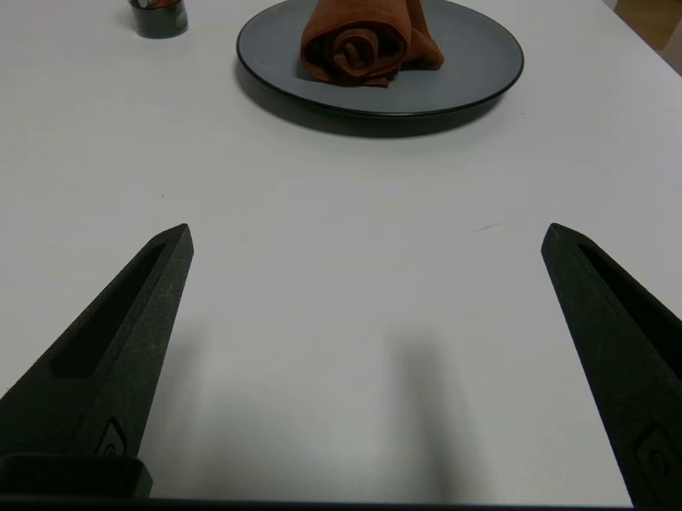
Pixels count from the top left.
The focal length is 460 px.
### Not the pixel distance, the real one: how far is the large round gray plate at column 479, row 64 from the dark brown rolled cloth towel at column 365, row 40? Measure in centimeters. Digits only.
11.0

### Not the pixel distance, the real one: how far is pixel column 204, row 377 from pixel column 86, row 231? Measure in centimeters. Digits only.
11.3

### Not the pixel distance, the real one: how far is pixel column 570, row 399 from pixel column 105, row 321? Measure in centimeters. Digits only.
16.8

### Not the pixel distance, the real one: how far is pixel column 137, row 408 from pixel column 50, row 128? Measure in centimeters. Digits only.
28.8

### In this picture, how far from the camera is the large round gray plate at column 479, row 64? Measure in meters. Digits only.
0.372

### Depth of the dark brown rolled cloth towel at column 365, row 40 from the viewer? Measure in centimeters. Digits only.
31.4

